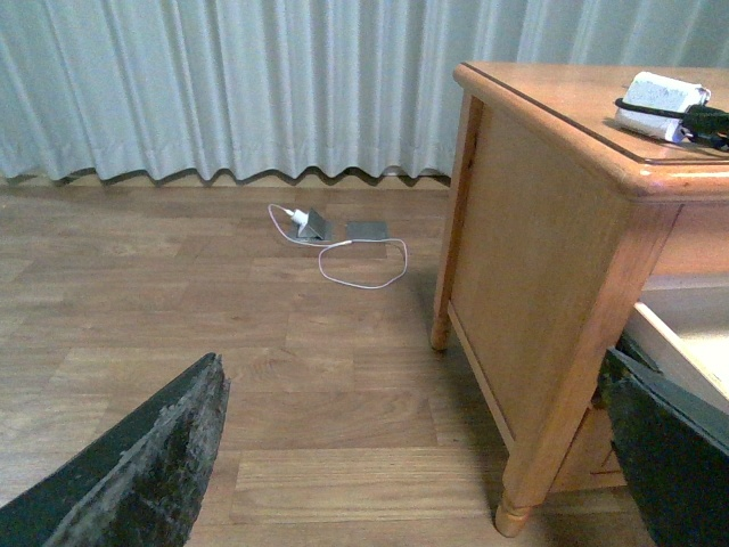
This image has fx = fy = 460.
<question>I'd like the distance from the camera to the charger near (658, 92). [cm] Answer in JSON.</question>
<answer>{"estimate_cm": 32.2}</answer>
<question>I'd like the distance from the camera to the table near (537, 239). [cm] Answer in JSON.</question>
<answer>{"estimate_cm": 47.4}</answer>
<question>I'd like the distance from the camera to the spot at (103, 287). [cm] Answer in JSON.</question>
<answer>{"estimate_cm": 110.3}</answer>
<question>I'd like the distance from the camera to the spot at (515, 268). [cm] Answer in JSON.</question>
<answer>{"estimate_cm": 53.8}</answer>
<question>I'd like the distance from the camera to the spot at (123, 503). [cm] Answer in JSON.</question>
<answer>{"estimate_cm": 6.7}</answer>
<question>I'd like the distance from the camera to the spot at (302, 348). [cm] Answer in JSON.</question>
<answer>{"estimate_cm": 93.7}</answer>
